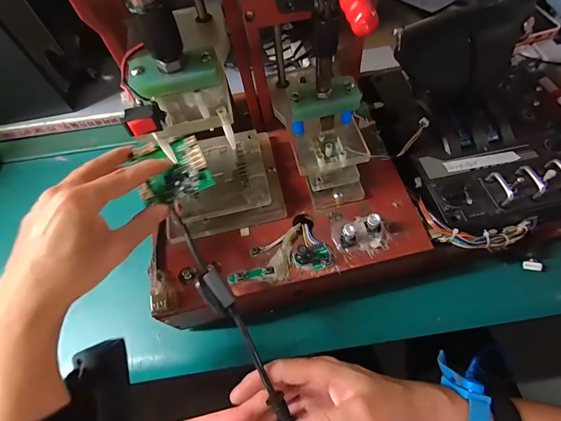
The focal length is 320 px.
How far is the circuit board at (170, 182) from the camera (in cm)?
26.8
